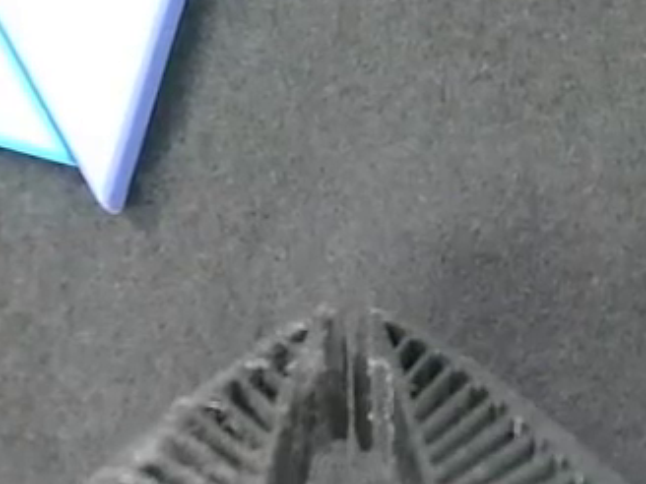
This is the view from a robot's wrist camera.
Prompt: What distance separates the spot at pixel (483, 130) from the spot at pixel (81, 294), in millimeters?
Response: about 75 mm

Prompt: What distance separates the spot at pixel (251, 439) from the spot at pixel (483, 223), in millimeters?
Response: about 66 mm

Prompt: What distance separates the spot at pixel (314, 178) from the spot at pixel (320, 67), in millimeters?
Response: about 20 mm

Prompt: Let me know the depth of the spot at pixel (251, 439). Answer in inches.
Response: about 4.2 in

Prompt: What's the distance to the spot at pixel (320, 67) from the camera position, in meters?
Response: about 0.160 m

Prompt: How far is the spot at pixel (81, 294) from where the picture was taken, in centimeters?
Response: about 15.8 cm

